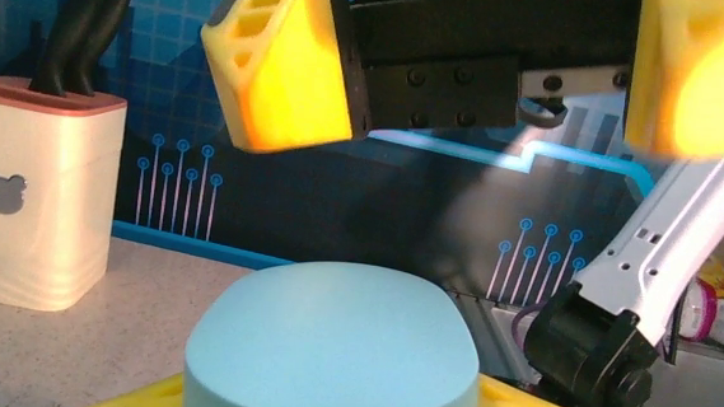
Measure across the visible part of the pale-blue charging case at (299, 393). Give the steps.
True size: about 3.5 cm
Edge pixels: (183, 393), (477, 393)
Size in the image = 477 - 183 = 294 px
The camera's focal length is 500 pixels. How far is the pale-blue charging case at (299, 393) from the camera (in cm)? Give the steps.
Distance from the camera = focal length * true size / size in the image = 500 * 3.5 / 294 = 6.0 cm
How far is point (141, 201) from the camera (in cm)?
73.8
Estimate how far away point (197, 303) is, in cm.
55.9
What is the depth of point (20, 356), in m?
0.419
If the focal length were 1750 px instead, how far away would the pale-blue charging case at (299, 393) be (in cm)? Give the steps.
Distance from the camera = focal length * true size / size in the image = 1750 * 3.5 / 294 = 20.8 cm
